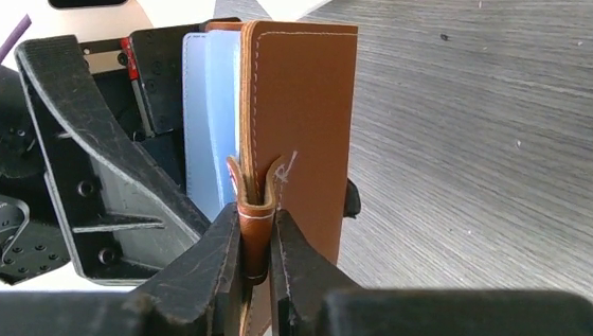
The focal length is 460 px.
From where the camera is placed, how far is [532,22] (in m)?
0.221

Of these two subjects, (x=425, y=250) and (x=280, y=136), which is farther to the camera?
(x=425, y=250)

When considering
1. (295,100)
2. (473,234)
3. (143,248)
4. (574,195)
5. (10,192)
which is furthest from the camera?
(10,192)

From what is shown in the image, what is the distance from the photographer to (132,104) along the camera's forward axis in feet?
0.687

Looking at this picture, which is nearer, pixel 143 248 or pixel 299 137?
pixel 299 137

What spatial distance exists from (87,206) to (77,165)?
0.055 ft

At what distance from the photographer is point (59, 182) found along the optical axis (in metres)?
0.173

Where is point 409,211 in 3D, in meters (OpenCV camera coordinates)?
(0.069, 0.027, 0.287)

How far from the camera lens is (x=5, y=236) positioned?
0.274 meters

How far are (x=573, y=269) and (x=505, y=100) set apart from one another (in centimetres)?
8.4

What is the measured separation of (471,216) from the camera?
0.246 m

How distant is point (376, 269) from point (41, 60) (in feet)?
0.770

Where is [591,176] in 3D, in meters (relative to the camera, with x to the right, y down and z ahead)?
(0.121, 0.003, 0.196)

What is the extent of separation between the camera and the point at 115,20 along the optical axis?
22.0 centimetres

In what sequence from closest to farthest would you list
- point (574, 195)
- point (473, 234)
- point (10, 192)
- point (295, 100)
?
point (295, 100), point (574, 195), point (473, 234), point (10, 192)

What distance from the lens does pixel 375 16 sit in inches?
12.70

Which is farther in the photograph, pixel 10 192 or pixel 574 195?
pixel 10 192

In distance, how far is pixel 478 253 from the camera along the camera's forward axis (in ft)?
0.794

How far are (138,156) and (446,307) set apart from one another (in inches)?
5.71

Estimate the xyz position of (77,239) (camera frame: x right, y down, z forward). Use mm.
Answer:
(-88, 28, 177)

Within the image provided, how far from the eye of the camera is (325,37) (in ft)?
0.413

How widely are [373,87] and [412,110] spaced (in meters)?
0.044

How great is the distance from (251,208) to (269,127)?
0.078 ft
